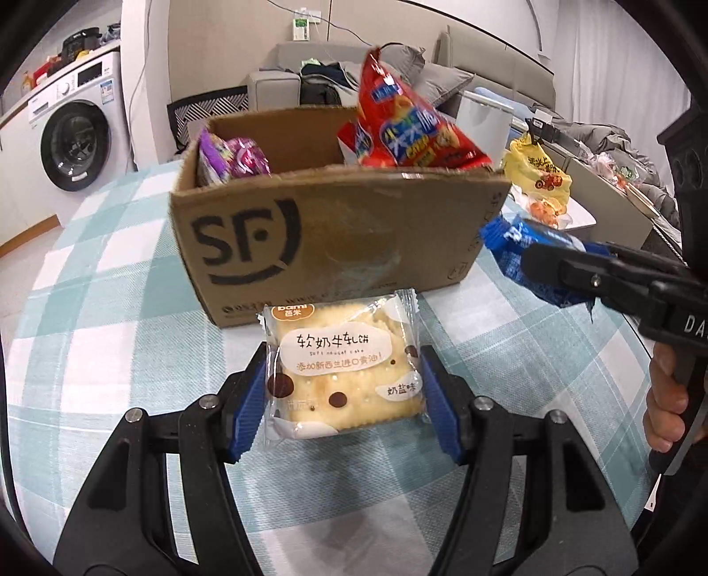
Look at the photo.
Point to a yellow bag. 537,173
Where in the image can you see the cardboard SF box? 336,239
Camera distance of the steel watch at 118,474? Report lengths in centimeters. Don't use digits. Steel watch not visible
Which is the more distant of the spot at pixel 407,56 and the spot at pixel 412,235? The spot at pixel 407,56
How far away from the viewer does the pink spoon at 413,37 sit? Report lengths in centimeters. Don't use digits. Pink spoon not found
